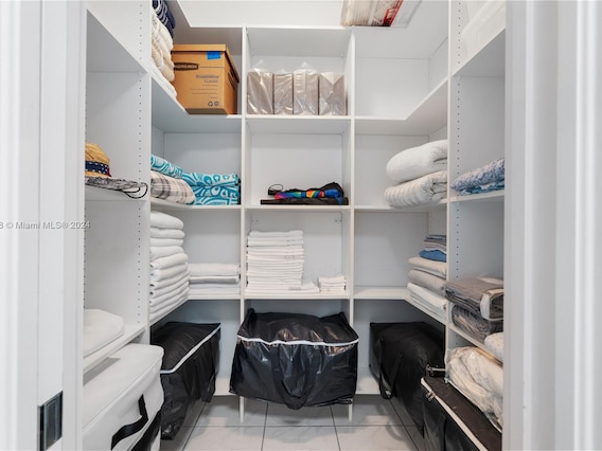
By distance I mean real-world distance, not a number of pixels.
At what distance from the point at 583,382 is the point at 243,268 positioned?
1.55 m

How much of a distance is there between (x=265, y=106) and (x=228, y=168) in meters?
0.50

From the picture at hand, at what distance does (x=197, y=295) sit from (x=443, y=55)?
2042 millimetres

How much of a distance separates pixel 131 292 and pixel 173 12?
142 centimetres

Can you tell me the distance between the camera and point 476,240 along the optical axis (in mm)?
1321

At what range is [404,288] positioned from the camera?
212 cm

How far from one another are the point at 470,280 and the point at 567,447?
903mm

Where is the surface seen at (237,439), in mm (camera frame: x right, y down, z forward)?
(-327, 1106, 1630)

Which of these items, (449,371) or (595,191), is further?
(449,371)

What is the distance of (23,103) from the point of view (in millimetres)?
399

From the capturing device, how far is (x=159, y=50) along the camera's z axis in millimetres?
1411

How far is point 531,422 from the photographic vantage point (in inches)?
17.3

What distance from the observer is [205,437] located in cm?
164

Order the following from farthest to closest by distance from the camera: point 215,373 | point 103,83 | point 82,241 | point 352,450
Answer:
point 215,373 → point 352,450 → point 103,83 → point 82,241

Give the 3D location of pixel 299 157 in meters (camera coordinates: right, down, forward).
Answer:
(-0.01, -0.45, 2.11)

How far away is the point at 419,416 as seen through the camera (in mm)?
1373

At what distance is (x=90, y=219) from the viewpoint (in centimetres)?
120

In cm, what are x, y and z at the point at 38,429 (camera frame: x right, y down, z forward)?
(-36, 28, 43)

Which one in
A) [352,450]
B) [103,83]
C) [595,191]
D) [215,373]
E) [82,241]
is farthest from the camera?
[215,373]

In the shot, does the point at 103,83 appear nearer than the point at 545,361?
No

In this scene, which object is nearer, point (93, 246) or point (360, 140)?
point (93, 246)

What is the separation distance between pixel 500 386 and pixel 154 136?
205cm

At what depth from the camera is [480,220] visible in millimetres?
1323
